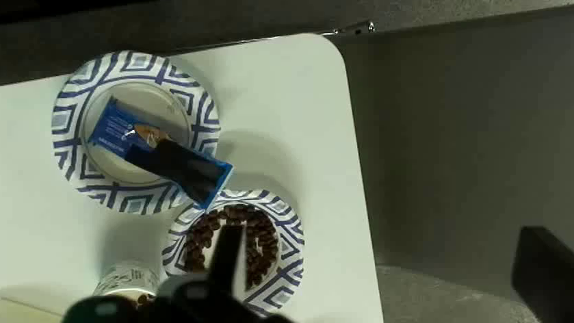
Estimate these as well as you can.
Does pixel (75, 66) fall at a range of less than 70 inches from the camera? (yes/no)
Yes
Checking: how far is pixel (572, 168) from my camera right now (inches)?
24.2
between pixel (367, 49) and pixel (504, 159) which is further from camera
pixel (367, 49)
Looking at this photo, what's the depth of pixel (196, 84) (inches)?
18.9
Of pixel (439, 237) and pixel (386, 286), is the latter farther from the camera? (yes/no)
Yes
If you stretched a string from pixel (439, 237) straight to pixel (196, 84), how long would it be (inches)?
20.0
